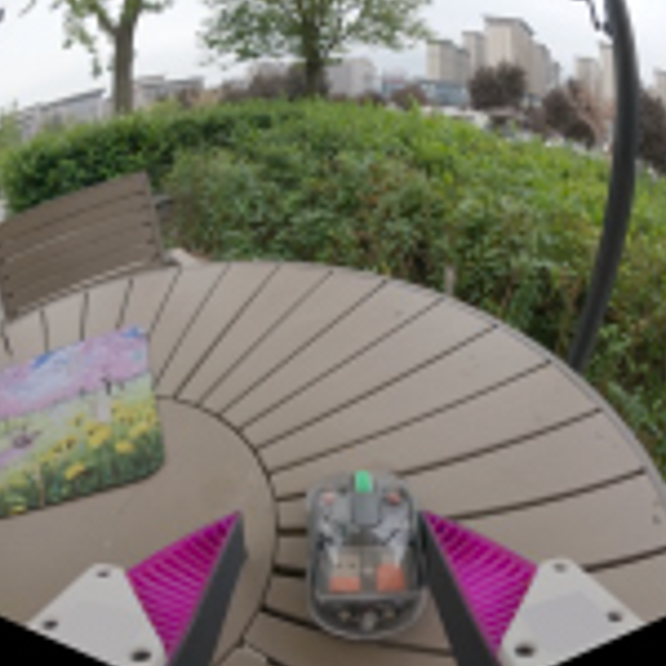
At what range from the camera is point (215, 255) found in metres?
2.52

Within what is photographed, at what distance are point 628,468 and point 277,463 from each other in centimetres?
27.3

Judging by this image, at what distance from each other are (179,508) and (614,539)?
29.0cm

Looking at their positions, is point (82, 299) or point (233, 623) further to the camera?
point (82, 299)

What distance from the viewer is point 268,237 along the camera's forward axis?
2.41 meters

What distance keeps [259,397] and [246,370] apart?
0.04 metres

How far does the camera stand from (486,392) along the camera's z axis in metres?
0.31

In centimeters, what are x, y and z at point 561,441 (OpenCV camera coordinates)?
(17.9, 8.1, 25.7)

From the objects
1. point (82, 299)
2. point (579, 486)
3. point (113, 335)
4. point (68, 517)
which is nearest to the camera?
point (68, 517)

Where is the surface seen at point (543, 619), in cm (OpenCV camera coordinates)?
(5.3, 6.9, 6.4)

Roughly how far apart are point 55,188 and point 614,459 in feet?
11.90

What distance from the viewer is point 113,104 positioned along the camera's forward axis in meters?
3.63

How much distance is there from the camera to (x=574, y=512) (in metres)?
0.20

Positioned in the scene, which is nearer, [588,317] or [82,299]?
[82,299]

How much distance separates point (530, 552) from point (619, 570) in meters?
0.07

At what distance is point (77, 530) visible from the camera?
18.9 cm

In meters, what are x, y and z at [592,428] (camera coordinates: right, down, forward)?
(0.219, 0.074, 0.266)

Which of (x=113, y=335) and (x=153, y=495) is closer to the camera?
(x=153, y=495)

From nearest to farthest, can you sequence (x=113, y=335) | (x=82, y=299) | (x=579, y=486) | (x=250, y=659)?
(x=250, y=659)
(x=579, y=486)
(x=113, y=335)
(x=82, y=299)

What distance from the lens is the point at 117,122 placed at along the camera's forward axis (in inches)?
106.03

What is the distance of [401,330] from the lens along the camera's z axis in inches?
15.35

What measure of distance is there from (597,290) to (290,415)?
2.203ft

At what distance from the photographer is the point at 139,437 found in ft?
0.85
